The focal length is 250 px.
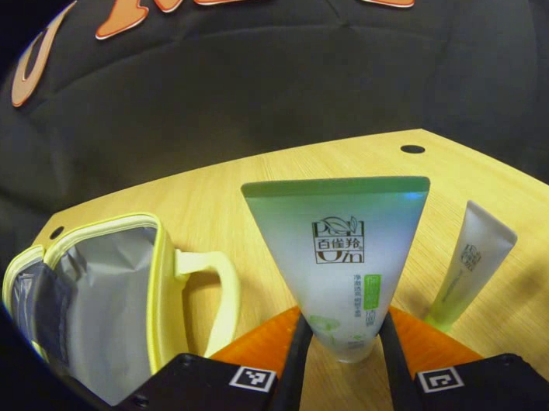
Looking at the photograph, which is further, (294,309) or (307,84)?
(307,84)

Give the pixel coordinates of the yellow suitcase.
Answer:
(107, 296)

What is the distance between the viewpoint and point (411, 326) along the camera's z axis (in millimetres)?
97

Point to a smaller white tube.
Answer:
(472, 265)

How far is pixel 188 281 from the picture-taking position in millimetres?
257

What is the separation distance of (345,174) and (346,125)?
0.208 meters

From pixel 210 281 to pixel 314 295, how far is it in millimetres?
189

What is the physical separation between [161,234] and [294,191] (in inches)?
8.06

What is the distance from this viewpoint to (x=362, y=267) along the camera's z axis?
0.246ft

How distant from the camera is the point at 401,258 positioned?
0.072 m

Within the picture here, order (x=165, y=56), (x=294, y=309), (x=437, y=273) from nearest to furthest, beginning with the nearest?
(x=294, y=309)
(x=437, y=273)
(x=165, y=56)

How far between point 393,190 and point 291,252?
0.039 metres

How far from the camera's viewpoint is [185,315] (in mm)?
218

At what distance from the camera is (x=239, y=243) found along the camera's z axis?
298 mm

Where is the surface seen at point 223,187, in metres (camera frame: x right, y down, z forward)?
(-0.094, -0.036, 0.442)

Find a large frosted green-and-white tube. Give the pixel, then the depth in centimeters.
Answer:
(340, 250), 7.3 centimeters

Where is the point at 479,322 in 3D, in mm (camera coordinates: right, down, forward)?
(153, 113, 127)

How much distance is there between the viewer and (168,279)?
201mm

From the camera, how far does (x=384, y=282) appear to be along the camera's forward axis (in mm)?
79

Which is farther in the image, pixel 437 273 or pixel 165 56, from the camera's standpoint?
pixel 165 56
